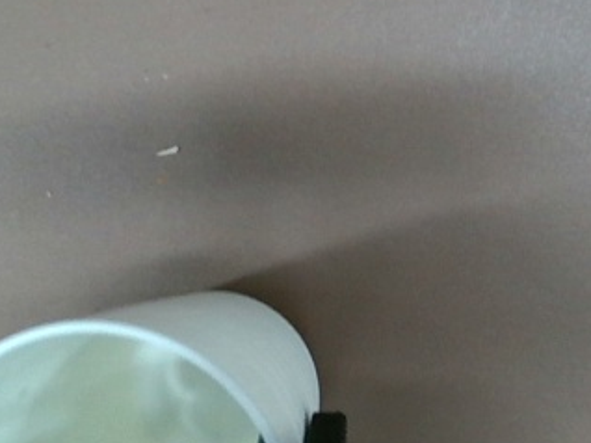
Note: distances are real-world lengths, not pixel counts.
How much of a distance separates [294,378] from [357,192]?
0.05 meters

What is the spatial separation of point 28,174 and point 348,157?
0.10 m

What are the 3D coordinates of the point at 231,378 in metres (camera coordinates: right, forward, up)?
(-0.012, 0.135, -0.029)

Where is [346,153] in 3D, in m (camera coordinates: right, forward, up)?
(0.014, 0.195, 0.019)

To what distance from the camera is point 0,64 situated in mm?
213

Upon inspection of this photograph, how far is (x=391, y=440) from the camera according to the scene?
0.670ft

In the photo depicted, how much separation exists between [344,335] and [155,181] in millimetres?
69

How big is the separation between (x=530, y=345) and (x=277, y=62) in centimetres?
10.3

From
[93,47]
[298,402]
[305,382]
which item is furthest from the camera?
[93,47]

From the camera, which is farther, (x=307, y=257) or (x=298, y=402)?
(x=307, y=257)

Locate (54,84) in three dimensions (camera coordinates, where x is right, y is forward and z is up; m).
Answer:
(-0.069, 0.211, 0.040)

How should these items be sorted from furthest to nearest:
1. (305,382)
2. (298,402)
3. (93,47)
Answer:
(93,47), (305,382), (298,402)

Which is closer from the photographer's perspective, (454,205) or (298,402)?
(298,402)

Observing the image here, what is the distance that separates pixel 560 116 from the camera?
0.593ft

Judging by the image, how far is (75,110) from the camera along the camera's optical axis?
8.28 inches

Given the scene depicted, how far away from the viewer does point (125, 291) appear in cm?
21.5

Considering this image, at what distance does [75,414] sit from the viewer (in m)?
0.19

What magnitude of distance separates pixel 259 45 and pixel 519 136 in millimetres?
74

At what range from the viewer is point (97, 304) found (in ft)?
0.71

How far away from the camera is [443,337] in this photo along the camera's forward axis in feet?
0.65

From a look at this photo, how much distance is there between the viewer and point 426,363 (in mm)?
199

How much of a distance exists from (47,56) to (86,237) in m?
0.05
